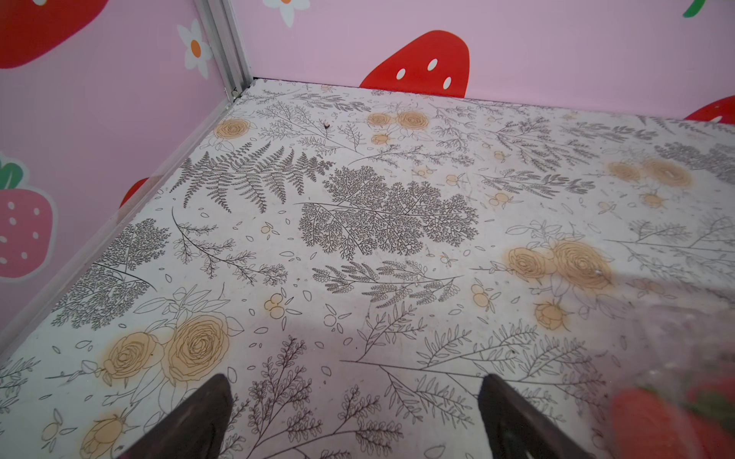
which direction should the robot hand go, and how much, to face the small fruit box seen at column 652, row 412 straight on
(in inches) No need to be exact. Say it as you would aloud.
Right: five inches, down: one inch
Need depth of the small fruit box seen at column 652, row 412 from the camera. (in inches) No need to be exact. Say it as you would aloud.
Four inches
